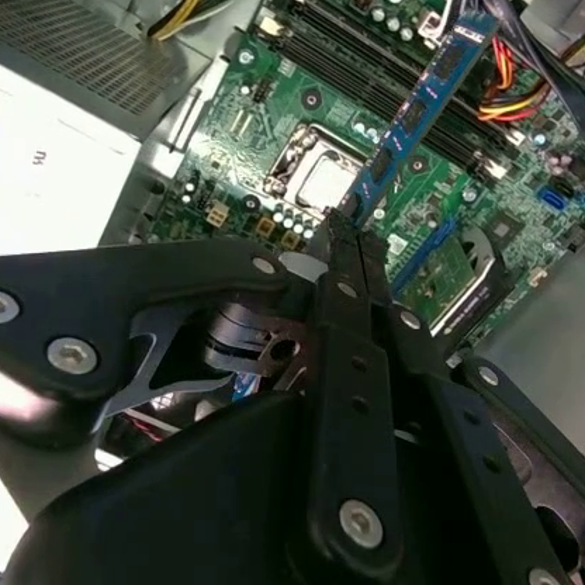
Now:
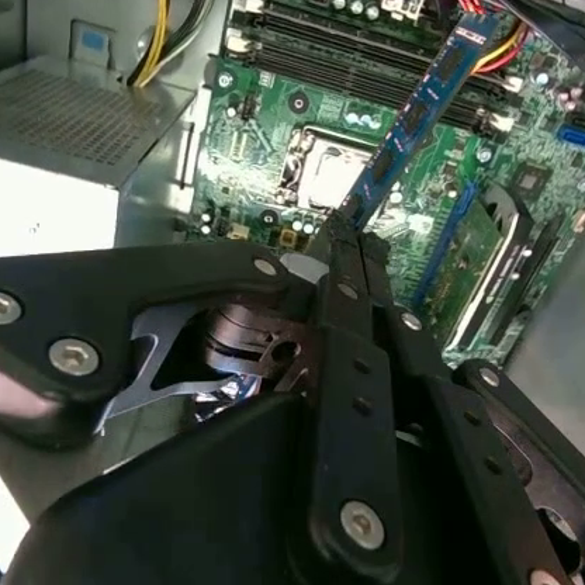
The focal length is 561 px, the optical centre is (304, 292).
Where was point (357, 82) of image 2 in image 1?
[373, 95]
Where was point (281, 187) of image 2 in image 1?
[272, 176]
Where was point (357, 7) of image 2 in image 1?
[394, 25]
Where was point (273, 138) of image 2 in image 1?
[277, 126]
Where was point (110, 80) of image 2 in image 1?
[126, 23]
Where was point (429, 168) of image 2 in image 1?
[416, 193]
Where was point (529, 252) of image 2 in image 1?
[488, 295]
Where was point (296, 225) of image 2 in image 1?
[277, 217]
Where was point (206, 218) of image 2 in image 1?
[189, 188]
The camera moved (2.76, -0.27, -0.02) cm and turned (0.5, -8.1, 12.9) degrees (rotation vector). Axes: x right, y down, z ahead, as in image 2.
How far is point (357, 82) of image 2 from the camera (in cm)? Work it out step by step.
Same point in image 1: (373, 95)
Lens distortion: small
Corrected for the turn = (373, 95) rotated by (-0.5, 8.1, -12.9) degrees = (408, 77)
Parallax in x = 408 - 357 = 51 px
Pixels from centre = 408 - 304 = 104 px
Depth = (focal length * move right - pixels from centre * move ahead) / parallax = (561 * 2.76 - 104 * (-0.02)) / 51 = (1548.36 - (-2.08)) / 51 = 1550.44 / 51 = 30.4 cm
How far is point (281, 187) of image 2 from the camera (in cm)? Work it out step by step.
Same point in image 1: (272, 176)
Lens distortion: small
Corrected for the turn = (272, 176) rotated by (-0.5, 8.1, -12.9) degrees = (326, 182)
Parallax in x = 326 - 281 = 45 px
Pixels from centre = 326 - 304 = 22 px
Depth = (focal length * move right - pixels from centre * move ahead) / parallax = (561 * 2.76 - 22 * (-0.02)) / 45 = (1548.36 - (-0.44)) / 45 = 1548.8 / 45 = 34.4 cm
